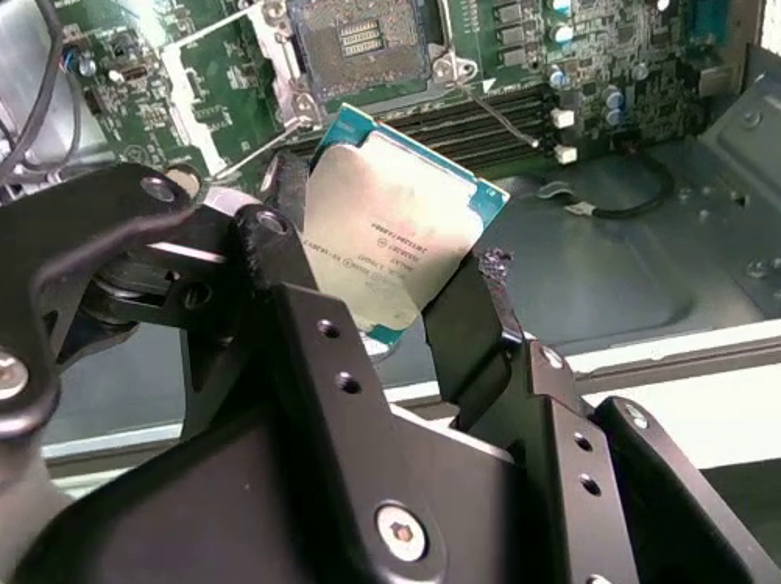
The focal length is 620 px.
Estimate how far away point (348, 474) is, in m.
0.065
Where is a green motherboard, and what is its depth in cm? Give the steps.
Pixel: (226, 19)
Opposite edges: (66, 36), (691, 36)
Apparent size = 691 - 66 = 625 px
True size ≈ 29.9 cm
Depth = focal length · true size / apparent size = 620 · 29.9 / 625 = 29.7 cm
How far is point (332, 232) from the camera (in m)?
0.146
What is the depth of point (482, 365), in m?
0.129
